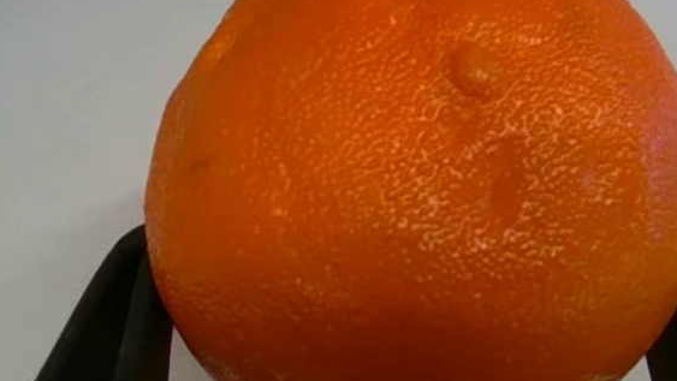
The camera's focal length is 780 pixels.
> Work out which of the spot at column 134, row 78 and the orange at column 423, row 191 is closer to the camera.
The orange at column 423, row 191
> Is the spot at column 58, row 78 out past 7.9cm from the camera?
Yep
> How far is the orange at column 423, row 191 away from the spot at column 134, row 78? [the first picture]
12.0cm
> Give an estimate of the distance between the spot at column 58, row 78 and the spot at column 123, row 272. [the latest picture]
8.5cm
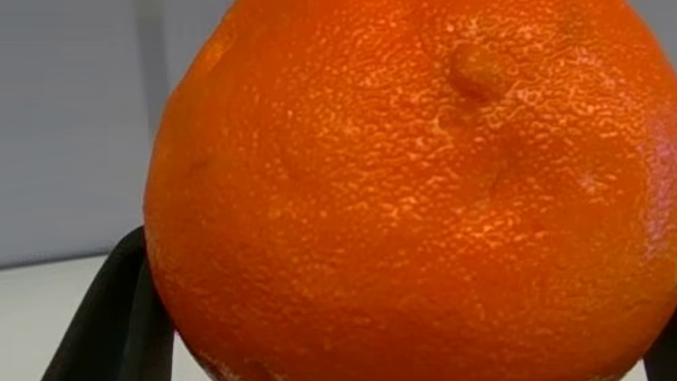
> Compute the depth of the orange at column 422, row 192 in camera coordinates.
7.7cm
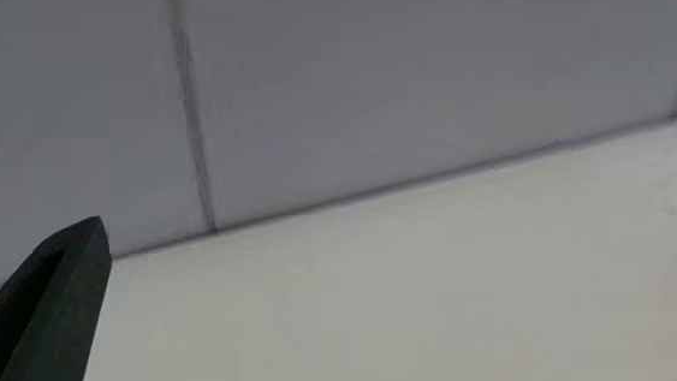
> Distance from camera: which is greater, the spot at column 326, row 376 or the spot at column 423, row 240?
The spot at column 423, row 240
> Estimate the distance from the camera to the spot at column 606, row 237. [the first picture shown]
7.5cm
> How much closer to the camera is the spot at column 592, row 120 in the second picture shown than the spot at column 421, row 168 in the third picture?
51.2cm
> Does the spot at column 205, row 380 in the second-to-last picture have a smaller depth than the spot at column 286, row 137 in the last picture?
Yep
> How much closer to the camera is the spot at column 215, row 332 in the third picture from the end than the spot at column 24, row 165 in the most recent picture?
38.4cm
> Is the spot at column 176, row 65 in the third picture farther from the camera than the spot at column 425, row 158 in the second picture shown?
Yep
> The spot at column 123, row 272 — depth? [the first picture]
10.6cm
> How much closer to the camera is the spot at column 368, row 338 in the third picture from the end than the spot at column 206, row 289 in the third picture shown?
48.4cm
